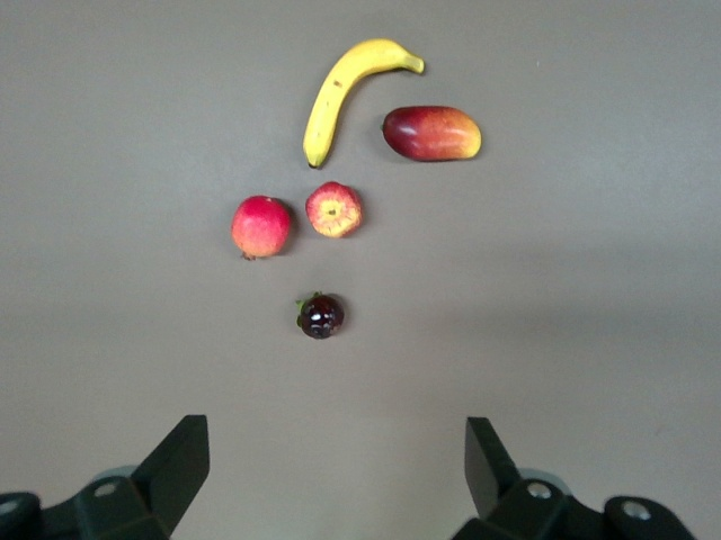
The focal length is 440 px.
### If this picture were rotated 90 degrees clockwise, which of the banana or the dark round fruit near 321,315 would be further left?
The dark round fruit

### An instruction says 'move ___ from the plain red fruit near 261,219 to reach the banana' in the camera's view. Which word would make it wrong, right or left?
Left

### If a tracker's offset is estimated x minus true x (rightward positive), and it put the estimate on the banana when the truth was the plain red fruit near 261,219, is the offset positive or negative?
Positive

